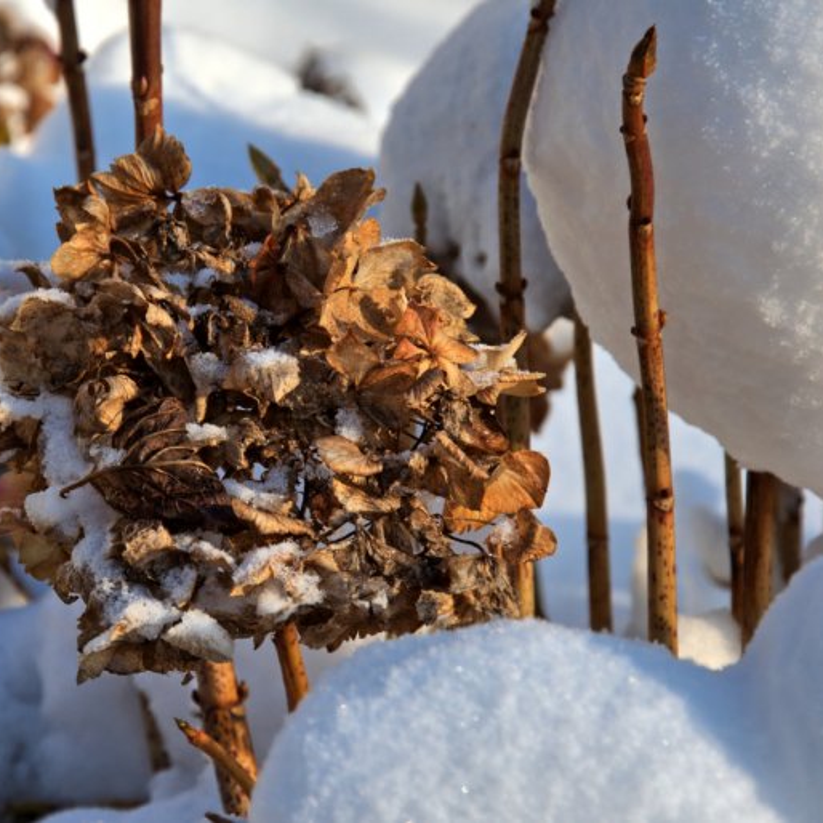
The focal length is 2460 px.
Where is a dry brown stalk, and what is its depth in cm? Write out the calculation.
Position in the image: (649, 349)
Opposite edges: (634, 47), (673, 652)
Span in pixels = √((673 - 634)² + (652 - 47)²) = 606 px
True span ≈ 16.7 cm
Depth = focal length × true span / span in pixels = 2460 × 16.7 / 606 = 67.8 cm
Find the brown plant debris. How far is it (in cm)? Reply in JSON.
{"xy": [247, 421], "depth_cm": 61.8}
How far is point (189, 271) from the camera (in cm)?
62.9
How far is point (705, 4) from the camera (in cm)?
67.8
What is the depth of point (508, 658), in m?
0.587
